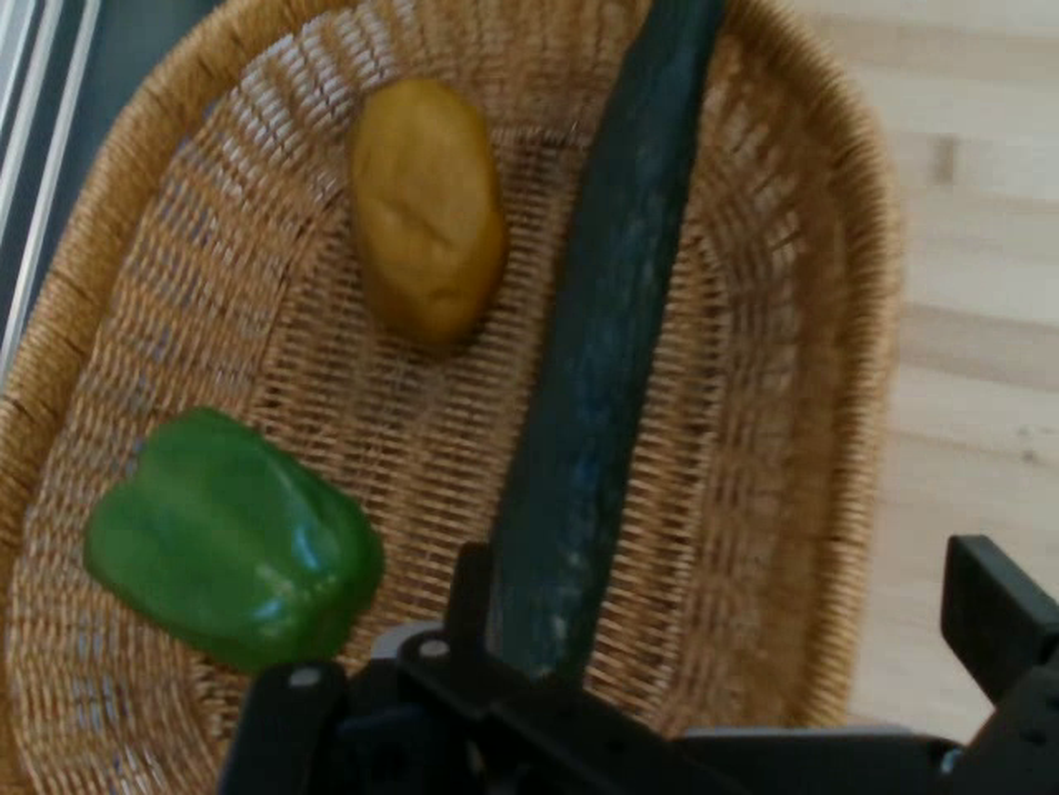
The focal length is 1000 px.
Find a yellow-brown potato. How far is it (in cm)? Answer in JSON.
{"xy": [427, 216], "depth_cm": 32.7}
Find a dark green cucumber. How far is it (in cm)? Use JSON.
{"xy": [556, 525], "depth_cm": 29.5}
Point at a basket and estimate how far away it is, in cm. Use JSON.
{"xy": [204, 285], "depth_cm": 37.5}
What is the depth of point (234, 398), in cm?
37.5
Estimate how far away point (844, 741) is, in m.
0.109
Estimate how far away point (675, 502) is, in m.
0.338
